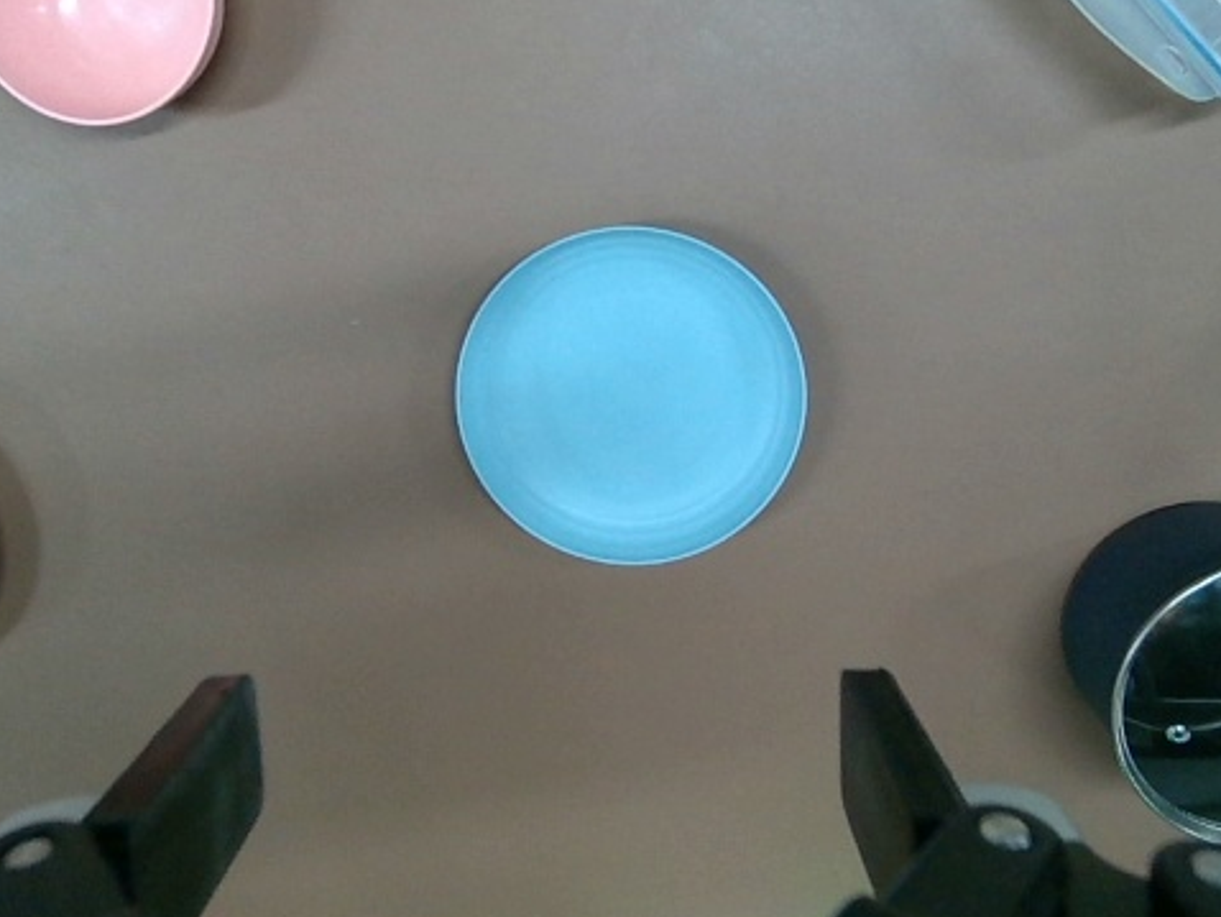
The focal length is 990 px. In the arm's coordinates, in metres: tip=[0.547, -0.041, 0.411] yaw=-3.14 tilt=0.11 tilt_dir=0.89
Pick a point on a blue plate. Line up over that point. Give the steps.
Blue plate: pixel (632, 374)
Where the gripper would land: (642, 286)
Gap right in the picture ≈ -0.006 m
Gap up in the picture ≈ -0.051 m
Picture right, in the arm's axes = (cos(yaw), sin(yaw)) = (cos(-3.14), sin(-3.14)) = (-1.000, -0.002)
Picture up, in the arm's axes = (-sin(yaw), cos(yaw)) = (0.002, -1.000)
Move = gap right × picture right + gap up × picture up = -0.006 × (-1.000, -0.002) + (-0.051) × (0.002, -1.000) = (0.006, 0.051) m
Target = tip + move = (0.547, -0.041) + (0.006, 0.051) = (0.553, 0.010) m
Length of the move = √(0.006² + 0.051²) = 0.051 m
Lined up before the move (within 0.02 m)? 0.051 ≥ 0.02, so no
